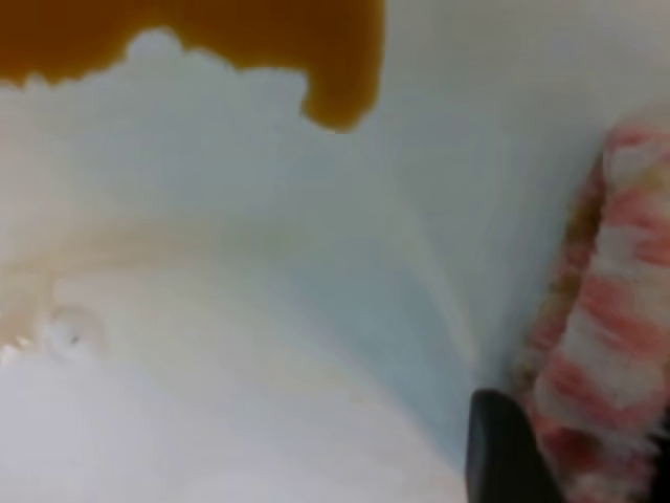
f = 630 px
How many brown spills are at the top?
Just one

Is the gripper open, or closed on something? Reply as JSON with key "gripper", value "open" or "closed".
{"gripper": "closed"}

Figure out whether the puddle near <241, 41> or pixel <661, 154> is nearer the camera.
Pixel <661, 154>.

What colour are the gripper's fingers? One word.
Black

